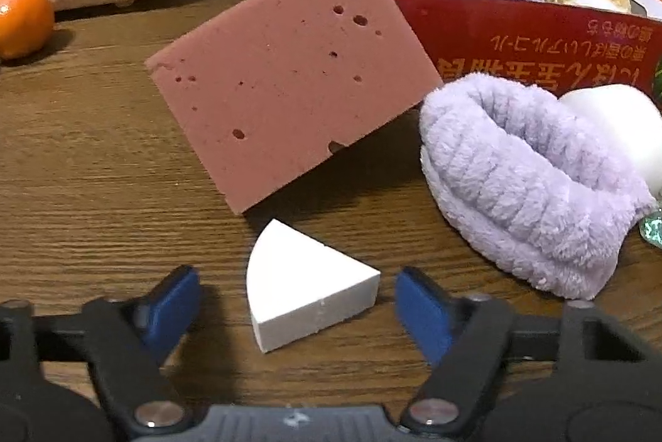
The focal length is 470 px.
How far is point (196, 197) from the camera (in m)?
0.207
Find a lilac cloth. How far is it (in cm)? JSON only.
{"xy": [529, 182], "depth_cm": 14.4}
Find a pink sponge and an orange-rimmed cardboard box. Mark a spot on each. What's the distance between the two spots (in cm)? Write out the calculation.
Pink sponge: at (302, 69), depth ≈ 17.9 cm
Orange-rimmed cardboard box: at (658, 49), depth ≈ 23.8 cm
Gap in the image plane ≈ 24.1 cm
Depth gap = 23.8 - 17.9 = 5.9 cm
Total distance = √(gap in the image plane² + depth gap²) = √(24.1² + 5.9²) = 24.8 cm
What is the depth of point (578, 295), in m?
0.150
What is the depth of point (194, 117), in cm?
17.5
